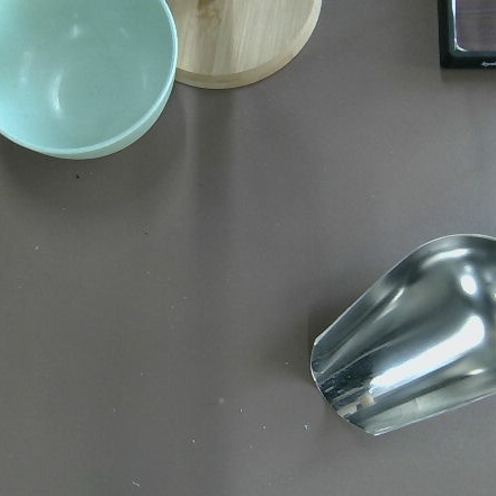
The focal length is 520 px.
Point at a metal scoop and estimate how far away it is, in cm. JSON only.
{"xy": [451, 326], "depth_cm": 31.4}
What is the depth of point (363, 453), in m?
0.34
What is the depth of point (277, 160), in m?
0.37
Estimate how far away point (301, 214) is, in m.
0.36
